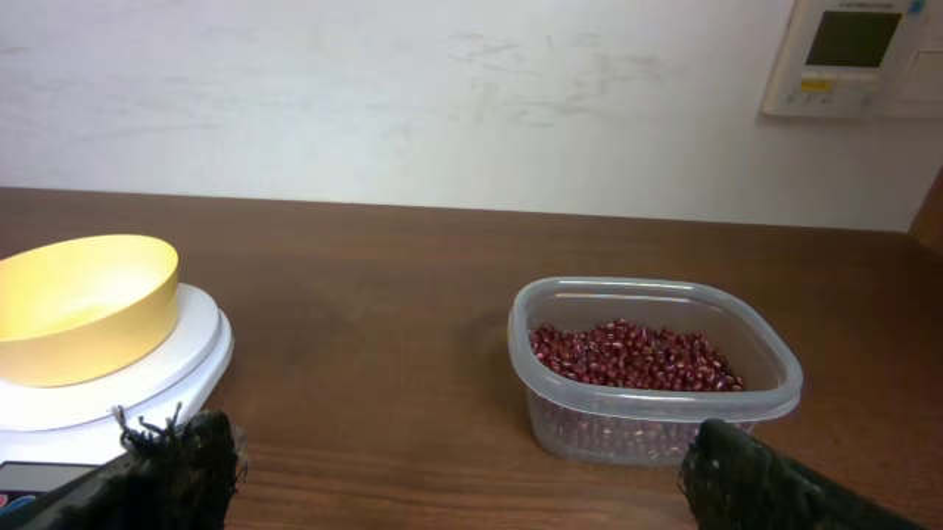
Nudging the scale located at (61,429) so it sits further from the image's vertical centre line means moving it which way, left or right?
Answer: Left
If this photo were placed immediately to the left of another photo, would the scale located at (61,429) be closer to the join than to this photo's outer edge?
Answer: No
